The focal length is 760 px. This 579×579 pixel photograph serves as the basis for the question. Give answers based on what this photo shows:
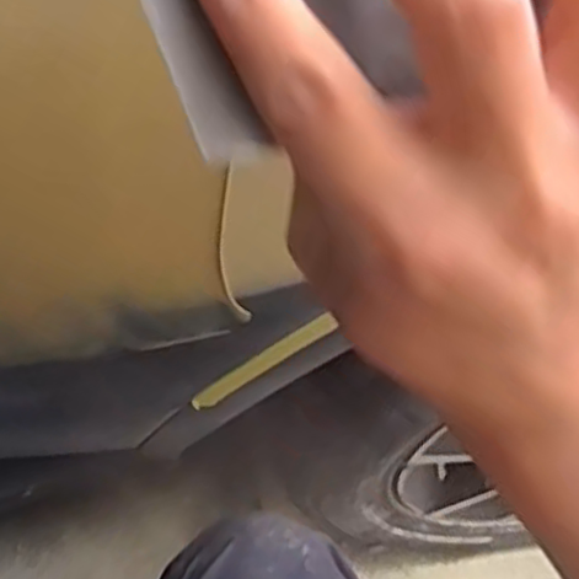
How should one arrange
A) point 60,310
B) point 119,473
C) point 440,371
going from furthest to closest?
point 119,473 > point 60,310 > point 440,371

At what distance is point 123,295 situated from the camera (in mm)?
369

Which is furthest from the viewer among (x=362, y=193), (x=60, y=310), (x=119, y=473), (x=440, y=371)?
(x=119, y=473)

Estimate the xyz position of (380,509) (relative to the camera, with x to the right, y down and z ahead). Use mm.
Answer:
(80, 201, 791)

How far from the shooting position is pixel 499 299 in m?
0.175

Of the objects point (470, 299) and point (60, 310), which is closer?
point (470, 299)

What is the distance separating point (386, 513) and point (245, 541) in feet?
0.625

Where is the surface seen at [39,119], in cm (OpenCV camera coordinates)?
(-9.3, -6.3, 27.1)

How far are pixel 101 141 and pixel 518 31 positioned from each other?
18.4 centimetres

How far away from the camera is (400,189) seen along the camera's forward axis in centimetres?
15.9

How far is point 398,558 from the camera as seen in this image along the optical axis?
3.251ft

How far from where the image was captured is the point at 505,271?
6.72 inches

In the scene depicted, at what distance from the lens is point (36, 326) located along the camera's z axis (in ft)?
1.232

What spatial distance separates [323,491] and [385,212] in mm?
570

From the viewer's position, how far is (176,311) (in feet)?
1.288

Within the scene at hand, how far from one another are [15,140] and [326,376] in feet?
1.178

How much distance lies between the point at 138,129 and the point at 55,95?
0.114 ft

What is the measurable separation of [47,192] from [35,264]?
0.156ft

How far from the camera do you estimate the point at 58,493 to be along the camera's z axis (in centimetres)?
74.1

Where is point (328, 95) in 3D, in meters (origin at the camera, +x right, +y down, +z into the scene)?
(0.008, -0.038, 0.148)

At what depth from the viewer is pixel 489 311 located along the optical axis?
6.95 inches

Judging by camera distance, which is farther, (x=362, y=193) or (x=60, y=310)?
(x=60, y=310)
